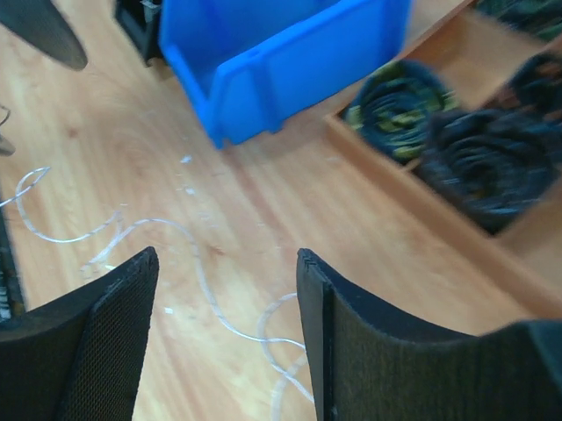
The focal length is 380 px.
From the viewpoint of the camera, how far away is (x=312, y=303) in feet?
0.385

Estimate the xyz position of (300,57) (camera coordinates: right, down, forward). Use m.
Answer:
(0.017, -0.138, 0.342)

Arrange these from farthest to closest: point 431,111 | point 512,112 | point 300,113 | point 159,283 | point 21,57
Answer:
point 21,57 → point 300,113 → point 159,283 → point 431,111 → point 512,112

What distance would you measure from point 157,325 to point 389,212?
0.791 feet

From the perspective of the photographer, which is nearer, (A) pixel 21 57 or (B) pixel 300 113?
(B) pixel 300 113

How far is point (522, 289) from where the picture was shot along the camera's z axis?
0.968 ft

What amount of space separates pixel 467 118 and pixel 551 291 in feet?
0.454

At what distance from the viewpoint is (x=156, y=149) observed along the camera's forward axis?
432 millimetres

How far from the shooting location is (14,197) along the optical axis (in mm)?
438

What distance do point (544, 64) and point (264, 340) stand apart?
1.066 feet

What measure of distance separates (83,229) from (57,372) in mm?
386

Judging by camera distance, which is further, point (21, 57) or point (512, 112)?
point (21, 57)

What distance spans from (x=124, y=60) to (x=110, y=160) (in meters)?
0.161

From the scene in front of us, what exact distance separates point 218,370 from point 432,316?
0.185 meters

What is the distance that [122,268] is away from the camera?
115 mm

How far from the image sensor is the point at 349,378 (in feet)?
0.256

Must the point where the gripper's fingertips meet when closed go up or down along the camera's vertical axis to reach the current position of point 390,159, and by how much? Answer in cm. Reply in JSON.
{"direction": "up", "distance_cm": 6.2}

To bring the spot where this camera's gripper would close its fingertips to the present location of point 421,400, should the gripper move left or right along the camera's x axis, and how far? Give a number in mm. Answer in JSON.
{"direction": "right", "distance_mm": 41}

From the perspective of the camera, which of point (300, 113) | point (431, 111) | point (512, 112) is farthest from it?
point (300, 113)

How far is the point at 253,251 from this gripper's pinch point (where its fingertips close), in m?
0.217

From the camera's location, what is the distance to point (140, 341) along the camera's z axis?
4.58 inches

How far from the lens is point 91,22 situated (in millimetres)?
550

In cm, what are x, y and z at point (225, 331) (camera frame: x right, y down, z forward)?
(-5.1, 10.9, 33.8)

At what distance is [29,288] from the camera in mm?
385

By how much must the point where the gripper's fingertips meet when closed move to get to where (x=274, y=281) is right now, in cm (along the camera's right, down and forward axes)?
(1.4, 4.6, 20.2)

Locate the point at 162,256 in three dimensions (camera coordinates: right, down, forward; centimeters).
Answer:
(-12.2, 4.7, 37.6)

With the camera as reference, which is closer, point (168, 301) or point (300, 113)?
point (168, 301)
